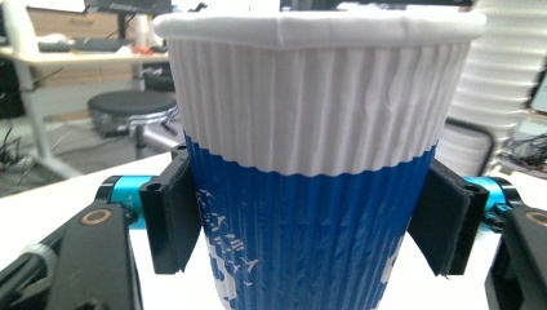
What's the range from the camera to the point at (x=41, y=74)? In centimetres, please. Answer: 142.0 centimetres.
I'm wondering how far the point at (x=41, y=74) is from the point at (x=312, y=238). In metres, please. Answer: 1.857 metres.
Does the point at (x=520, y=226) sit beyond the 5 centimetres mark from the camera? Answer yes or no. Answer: Yes.
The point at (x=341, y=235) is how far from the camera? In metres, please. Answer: 0.066 metres.
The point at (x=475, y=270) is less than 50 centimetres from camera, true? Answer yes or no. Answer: Yes.
